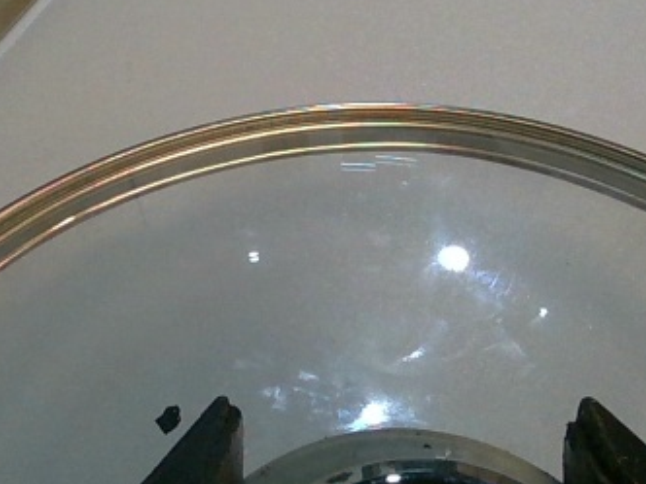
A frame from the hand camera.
Query: What's the depth to pixel (551,100)? Answer in a sentence.
Result: The depth is 11.7 inches.
Query: distance pixel (551,100) and pixel (201,82)
Tell me briefly.
Result: 5.6 inches or so.
Query: Pixel (306,154) — depth? Tell me briefly.
Result: 7.2 inches, roughly.
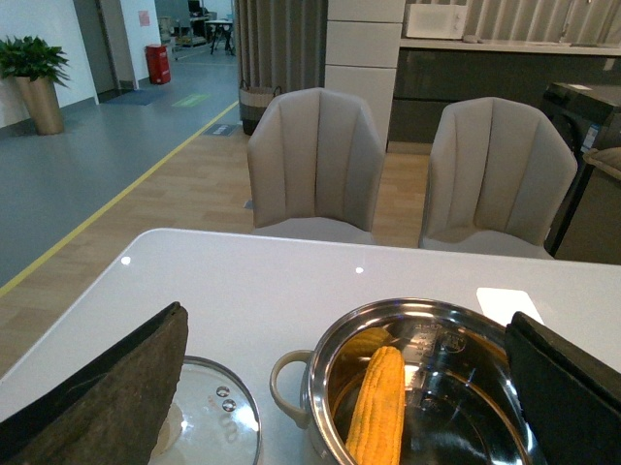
Query: What's the depth to pixel (256,283)? Answer in a sentence.
Result: The depth is 27.4 inches.
Query: distance pixel (256,283) and pixel (473,230)
Tell me briefly.
Result: 41.0 inches or so.
Query: Pixel (113,320) — depth? Tell me briefly.
Result: 24.0 inches, roughly.
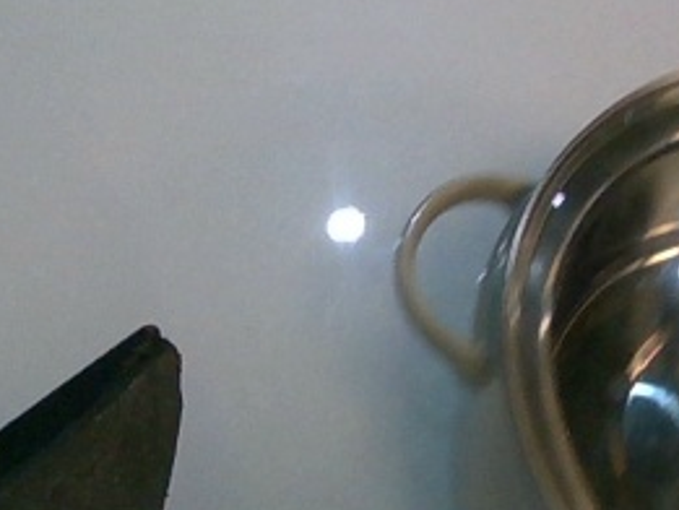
Query: What's the depth to pixel (508,37)? Answer in a sentence.
Result: The depth is 22.5 inches.
Query: distance pixel (146,474) and pixel (35,120)
Tell me briefly.
Result: 18.4 inches or so.
Query: Pixel (479,105) — depth? Tell me briefly.
Result: 21.3 inches, roughly.
